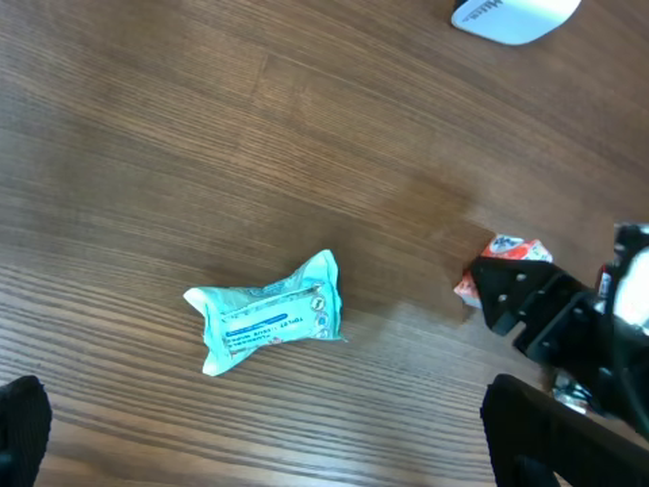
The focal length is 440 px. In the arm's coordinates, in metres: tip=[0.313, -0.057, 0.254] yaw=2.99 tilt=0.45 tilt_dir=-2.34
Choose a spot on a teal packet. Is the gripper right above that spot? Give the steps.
Teal packet: pixel (268, 314)
Where the gripper would land: (178, 254)
Offset right in the picture ~ 0.064 m
Offset up in the picture ~ -0.042 m
Picture right, in the arm's axes = (cos(yaw), sin(yaw)) = (cos(2.99), sin(2.99)) = (-0.989, 0.151)
Picture up, in the arm's axes = (-sin(yaw), cos(yaw)) = (-0.151, -0.989)
Move = offset right * picture right + offset up * picture up = 0.064 * (-0.989, 0.151) + (-0.042) * (-0.151, -0.989) = (-0.057, 0.051) m
Target = tip + move = (0.313, -0.057) + (-0.057, 0.051) = (0.256, -0.006) m
Length of the move = sqrt((-0.057)**2 + 0.051**2) = 0.076 m
Lined up (within 0.02 m)? 0.076 >= 0.02, so no
